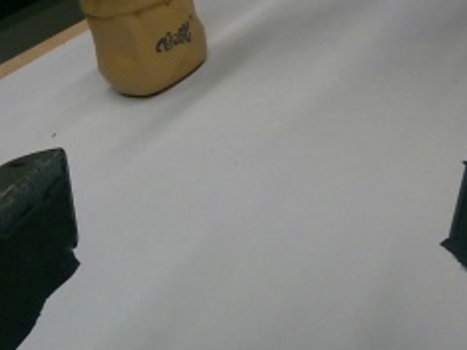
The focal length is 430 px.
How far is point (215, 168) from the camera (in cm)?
24.0
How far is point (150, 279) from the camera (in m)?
0.191
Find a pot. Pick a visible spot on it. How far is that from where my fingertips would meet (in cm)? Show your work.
Where the fingertips would meet: pixel (271, 196), depth ≈ 11.2 cm
Pot: pixel (144, 32), depth ≈ 28.6 cm
Ahead = object depth - fingertip depth = 28.6 - 11.2 = 17.4 cm
Right of the fingertips ≈ -6.9 cm
Down from the fingertips ≈ -10.6 cm
Straight-line distance = sqrt(ahead^2 + right^2 + down^2) = sqrt(17.4^2 + (-6.9)^2 + (-10.6)^2) = 21.5 cm
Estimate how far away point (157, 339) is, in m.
0.168
